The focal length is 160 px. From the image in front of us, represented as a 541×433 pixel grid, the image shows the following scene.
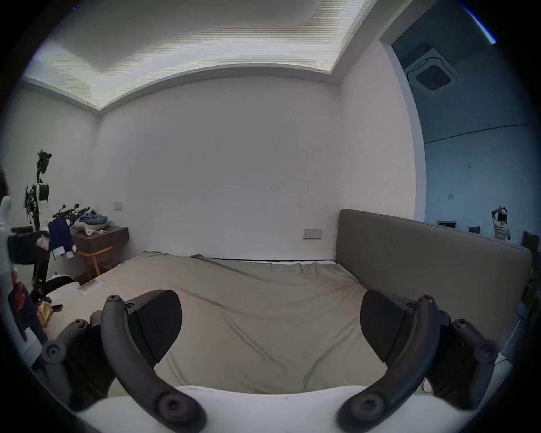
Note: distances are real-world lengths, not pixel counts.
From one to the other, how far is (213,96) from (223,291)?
68.72 inches

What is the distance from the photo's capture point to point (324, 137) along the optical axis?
4.470ft

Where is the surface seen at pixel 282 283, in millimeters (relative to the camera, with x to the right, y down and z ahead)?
(82, 455, 1030)

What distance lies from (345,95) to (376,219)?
129.4 centimetres

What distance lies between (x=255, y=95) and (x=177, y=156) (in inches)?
38.22

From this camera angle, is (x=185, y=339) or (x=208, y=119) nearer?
(x=185, y=339)

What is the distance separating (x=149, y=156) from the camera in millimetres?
1299

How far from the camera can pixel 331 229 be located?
146.1 centimetres

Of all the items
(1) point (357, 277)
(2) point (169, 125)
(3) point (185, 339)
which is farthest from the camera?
(2) point (169, 125)

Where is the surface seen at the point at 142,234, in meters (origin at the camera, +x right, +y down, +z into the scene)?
(-1.395, 0.197, 1.384)

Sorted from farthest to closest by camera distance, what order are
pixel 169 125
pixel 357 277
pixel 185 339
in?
1. pixel 169 125
2. pixel 357 277
3. pixel 185 339

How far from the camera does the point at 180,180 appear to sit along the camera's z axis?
135.0 centimetres

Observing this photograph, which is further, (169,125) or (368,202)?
(169,125)

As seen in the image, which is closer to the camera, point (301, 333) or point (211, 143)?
point (301, 333)

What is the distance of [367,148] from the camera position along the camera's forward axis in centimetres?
101.6

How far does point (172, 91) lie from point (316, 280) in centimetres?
237.9

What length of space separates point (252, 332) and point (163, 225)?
53.02 inches

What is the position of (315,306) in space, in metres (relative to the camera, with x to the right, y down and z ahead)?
(0.245, 0.491, 0.769)

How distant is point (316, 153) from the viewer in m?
1.378

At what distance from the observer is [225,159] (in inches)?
53.21

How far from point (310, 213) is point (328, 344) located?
43.29 inches

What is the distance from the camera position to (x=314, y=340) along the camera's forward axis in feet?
1.719

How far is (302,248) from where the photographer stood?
1.472 m
